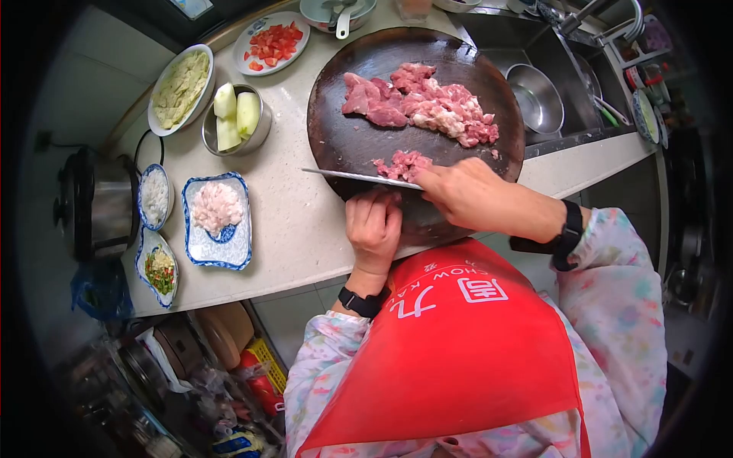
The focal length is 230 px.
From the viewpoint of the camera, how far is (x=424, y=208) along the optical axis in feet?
1.142

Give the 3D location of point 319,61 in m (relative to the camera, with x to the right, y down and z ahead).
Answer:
(-0.106, -0.318, 0.376)

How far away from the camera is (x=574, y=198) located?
1288 millimetres

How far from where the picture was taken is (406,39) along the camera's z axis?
333 mm

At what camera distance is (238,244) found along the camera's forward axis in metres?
0.399

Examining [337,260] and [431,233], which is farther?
[337,260]

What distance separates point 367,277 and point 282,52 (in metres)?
0.449

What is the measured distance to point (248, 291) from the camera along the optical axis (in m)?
0.419

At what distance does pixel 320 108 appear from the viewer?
1.128 ft

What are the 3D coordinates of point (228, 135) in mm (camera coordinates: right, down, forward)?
(-265, -158, 350)

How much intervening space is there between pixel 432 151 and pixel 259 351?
147.1 centimetres

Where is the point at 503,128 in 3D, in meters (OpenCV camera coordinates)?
(0.231, -0.165, 0.343)

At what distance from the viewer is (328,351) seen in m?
0.296

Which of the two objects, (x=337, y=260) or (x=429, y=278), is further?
(x=337, y=260)

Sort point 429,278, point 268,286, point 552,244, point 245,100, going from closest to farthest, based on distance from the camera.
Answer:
point 552,244 → point 429,278 → point 245,100 → point 268,286

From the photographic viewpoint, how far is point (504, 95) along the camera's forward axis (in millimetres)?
340

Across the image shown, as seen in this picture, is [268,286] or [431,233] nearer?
[431,233]

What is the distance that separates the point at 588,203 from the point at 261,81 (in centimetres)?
198.9

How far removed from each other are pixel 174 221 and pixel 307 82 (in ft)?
1.452

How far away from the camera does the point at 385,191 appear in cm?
33.3

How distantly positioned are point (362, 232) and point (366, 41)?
343 mm

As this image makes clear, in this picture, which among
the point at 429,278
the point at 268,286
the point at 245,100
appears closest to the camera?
the point at 429,278

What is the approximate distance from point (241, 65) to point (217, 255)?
0.403m
